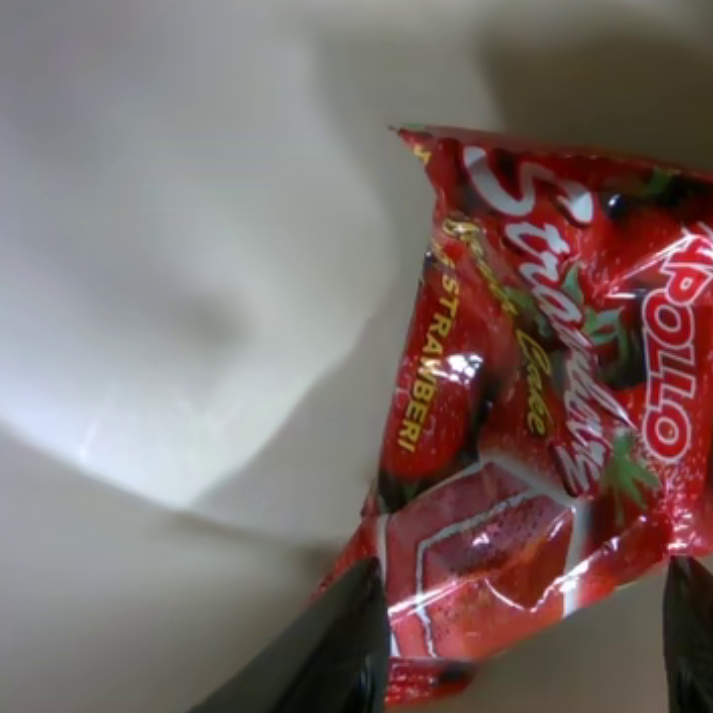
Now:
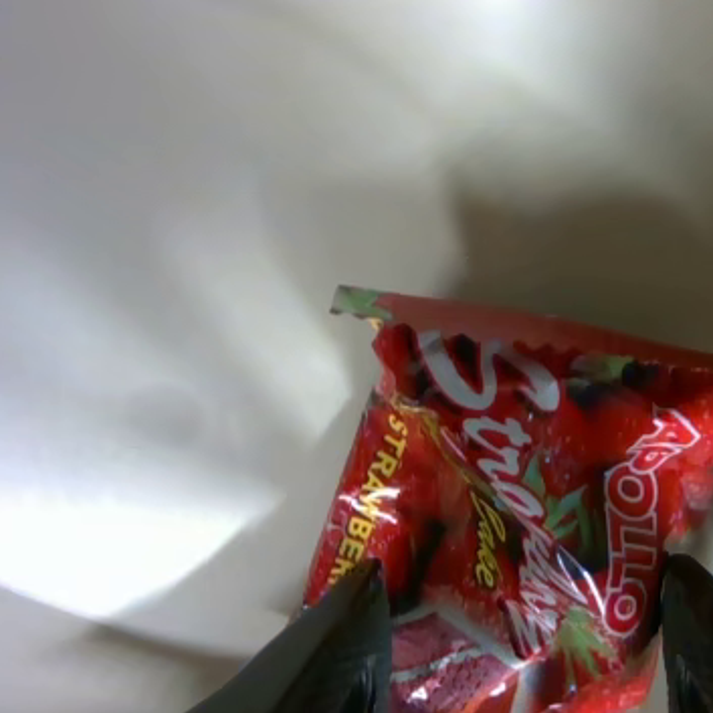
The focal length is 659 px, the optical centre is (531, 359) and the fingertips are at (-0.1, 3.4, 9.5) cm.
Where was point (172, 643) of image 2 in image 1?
[250, 529]
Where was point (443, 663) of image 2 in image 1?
[501, 507]
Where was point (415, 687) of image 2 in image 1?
[477, 534]
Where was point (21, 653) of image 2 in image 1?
[121, 537]
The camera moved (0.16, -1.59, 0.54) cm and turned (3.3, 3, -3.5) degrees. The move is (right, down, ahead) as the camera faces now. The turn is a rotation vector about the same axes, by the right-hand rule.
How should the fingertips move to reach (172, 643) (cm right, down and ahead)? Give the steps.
In image 1: (250, 529)
Lens distortion: small
Corrected for the turn = (250, 529) rotated by (-3.3, -3, 3.5) degrees = (192, 556)
Shift in y = 556 - 643 = -87 px
Pixels from centre = 556 - 359 = 197 px
Depth = (focal length · move down - pixels from centre · move ahead) / shift = (659 · (-1.59) - 197 · 0.54) / (-87) = (-1047.81 - 106.38) / (-87) = -1154.19 / (-87) = 13.3 cm
Right of the camera = (x - centre x) · depth / focal length = (172 - 531) · 13.3 / 659 = -7.2 cm
Down from the camera = (y - centre y) · depth / focal length = (643 - 359) · 13.3 / 659 = 5.7 cm
From the fingertips = (right, down, depth) - fingertips = (-7.2, 5.7, 13.3) - (-0.1, 3.4, 9.5) = (-7.1, 2.3, 3.8) cm
Would the fingertips close on that exact spot? no
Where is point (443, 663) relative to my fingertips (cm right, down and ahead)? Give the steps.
In image 1: (501, 507)
Lens distortion: small
Corrected for the turn = (501, 507) rotated by (-3.3, -3, 3.5) degrees = (455, 545)
Shift in y = 545 - 663 = -118 px
Pixels from centre = 545 - 359 = 186 px
Depth = (focal length · move down - pixels from centre · move ahead) / shift = (659 · (-1.59) - 186 · 0.54) / (-118) = (-1047.81 - 100.44) / (-118) = -1148.25 / (-118) = 9.7 cm
Right of the camera = (x - centre x) · depth / focal length = (443 - 531) · 9.7 / 659 = -1.3 cm
Down from the camera = (y - centre y) · depth / focal length = (663 - 359) · 9.7 / 659 = 4.5 cm
From the fingertips = (right, down, depth) - fingertips = (-1.3, 4.5, 9.7) - (-0.1, 3.4, 9.5) = (-1.2, 1.1, 0.2) cm
Would the fingertips close on that exact spot? maybe
